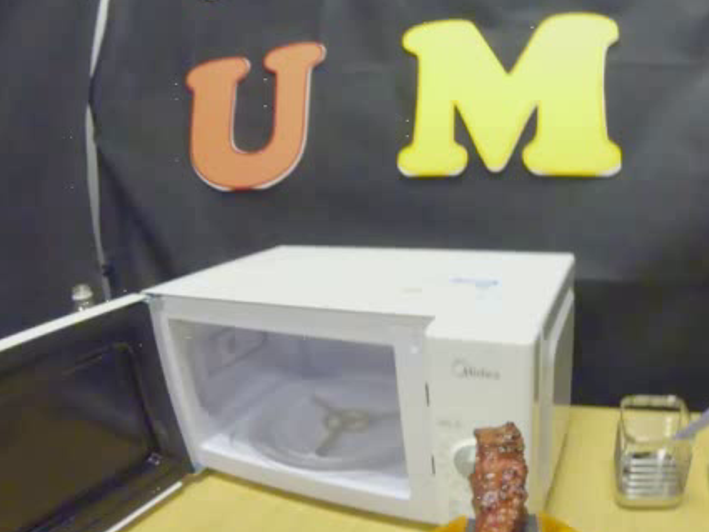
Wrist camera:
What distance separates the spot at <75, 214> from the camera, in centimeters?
Close to 103.2 centimeters.
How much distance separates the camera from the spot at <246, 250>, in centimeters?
About 102.1 centimeters from the camera.
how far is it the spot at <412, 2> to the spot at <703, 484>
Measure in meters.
Around 0.937 meters, point to point.
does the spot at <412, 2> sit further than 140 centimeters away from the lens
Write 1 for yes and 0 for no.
0
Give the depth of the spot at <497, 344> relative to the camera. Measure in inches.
Its depth is about 14.3 inches.
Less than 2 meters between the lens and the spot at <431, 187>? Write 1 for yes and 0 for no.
1
